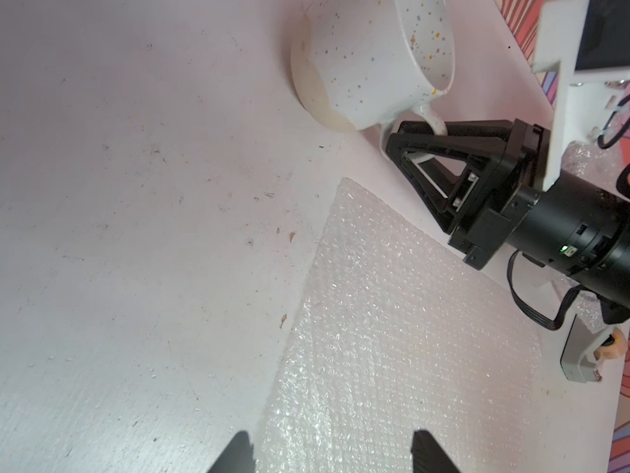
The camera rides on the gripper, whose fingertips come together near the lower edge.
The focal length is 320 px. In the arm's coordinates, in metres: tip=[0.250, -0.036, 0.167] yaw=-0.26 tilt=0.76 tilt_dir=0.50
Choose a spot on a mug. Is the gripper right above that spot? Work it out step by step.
Mug: at (371, 64)
Going straight down, the gripper lands at: (205, 353)
Gap right in the image ≈ 0.082 m
Gap up in the image ≈ 0.178 m
Image right, in the arm's axes = (cos(yaw), sin(yaw)) = (cos(-0.26), sin(-0.26)) = (0.966, -0.257)
Image up, in the arm's axes = (-sin(yaw), cos(yaw)) = (0.257, 0.966)
Move = gap right × image right + gap up × image up = 0.082 × (0.966, -0.257) + 0.178 × (0.257, 0.966) = (0.125, 0.151) m
Target = tip + move = (0.250, -0.036) + (0.125, 0.151) = (0.375, 0.115) m
Distance to move = √(0.125² + 0.151²) = 0.196 m
Lined up (within 0.02 m)? 0.196 ≥ 0.02, so no
